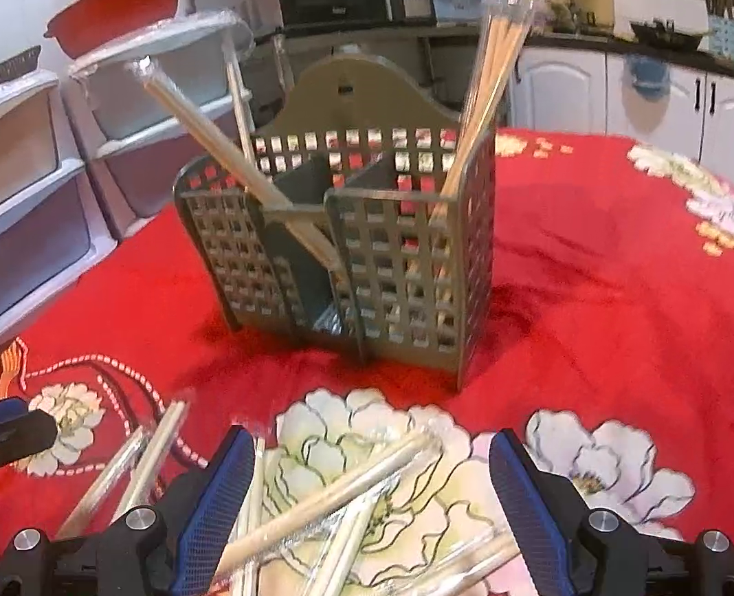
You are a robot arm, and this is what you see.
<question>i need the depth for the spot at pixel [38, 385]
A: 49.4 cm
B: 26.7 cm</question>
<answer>B</answer>
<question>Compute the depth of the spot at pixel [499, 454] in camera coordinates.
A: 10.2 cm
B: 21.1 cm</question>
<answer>A</answer>
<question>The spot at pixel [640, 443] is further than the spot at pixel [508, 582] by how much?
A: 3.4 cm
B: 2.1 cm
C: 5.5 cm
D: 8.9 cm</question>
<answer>A</answer>
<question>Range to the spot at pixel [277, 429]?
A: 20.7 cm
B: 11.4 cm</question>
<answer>A</answer>
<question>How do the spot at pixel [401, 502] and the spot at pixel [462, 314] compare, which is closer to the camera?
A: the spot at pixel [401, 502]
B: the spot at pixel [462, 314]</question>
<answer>A</answer>
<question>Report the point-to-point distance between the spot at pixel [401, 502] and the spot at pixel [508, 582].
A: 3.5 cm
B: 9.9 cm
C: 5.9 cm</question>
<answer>C</answer>
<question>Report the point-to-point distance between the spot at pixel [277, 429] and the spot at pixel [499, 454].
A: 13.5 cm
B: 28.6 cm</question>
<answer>A</answer>
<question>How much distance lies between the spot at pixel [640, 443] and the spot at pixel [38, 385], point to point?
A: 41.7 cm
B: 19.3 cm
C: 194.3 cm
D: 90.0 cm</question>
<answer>A</answer>
